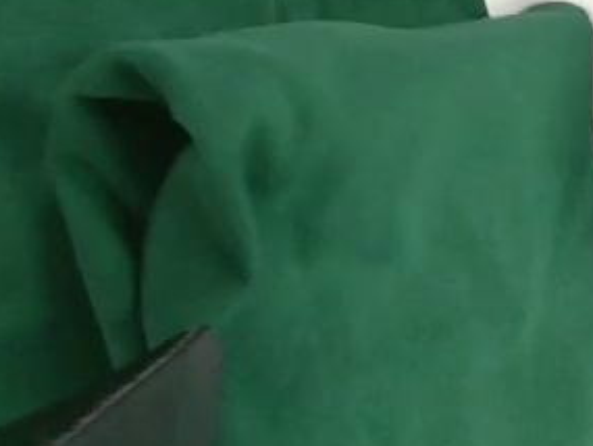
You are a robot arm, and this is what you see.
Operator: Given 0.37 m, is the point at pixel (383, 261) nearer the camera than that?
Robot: yes
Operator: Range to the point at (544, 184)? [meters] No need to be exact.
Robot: Somewhere near 0.25 m.
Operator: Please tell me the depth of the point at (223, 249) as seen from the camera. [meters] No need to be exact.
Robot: The camera is 0.16 m from the point at (223, 249).
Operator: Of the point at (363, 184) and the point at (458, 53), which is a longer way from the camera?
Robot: The point at (458, 53) is more distant.
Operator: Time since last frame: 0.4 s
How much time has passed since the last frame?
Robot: 0.4 s
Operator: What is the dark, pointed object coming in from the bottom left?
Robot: A gripper finger
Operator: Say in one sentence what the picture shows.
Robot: A close-up of folded green cloth with a dark gripper finger at its lower edge.
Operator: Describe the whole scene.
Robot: Soft green fabric fills nearly the whole view, with a raised fold that opens into a dark hollow on the left. A dark gripper finger reaches in from the bottom left and touches or nearly touches the fold. A small patch of white shows at the top right.
